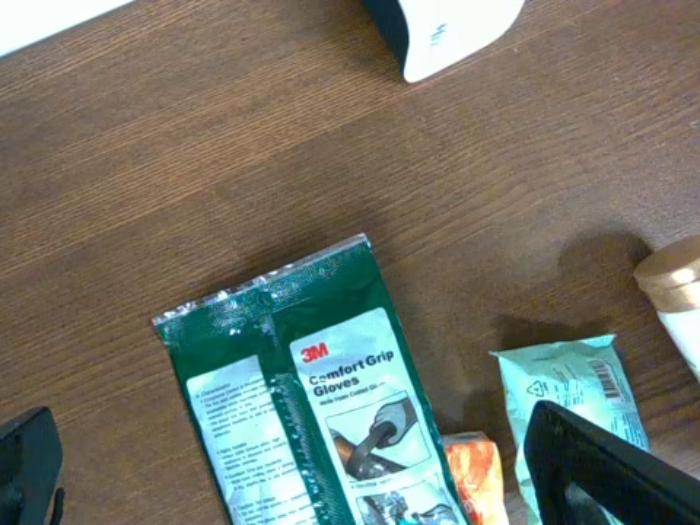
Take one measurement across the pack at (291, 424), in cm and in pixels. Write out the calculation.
Physical span ≈ 13.2 cm
Endpoints: (207, 456), (417, 377)
Span in pixels = √((417 - 207)² + (456 - 377)²) = 224 px
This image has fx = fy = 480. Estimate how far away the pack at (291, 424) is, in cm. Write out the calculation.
Distance = focal length · physical span / span in pixels = 480 · 13.2 / 224 = 28.3 cm
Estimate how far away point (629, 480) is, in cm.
6.8
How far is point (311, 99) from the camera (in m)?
0.326
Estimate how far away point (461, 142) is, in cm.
32.2
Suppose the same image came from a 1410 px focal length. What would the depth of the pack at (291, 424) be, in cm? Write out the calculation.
Distance = focal length · physical span / span in pixels = 1410 · 13.2 / 224 = 83.1 cm
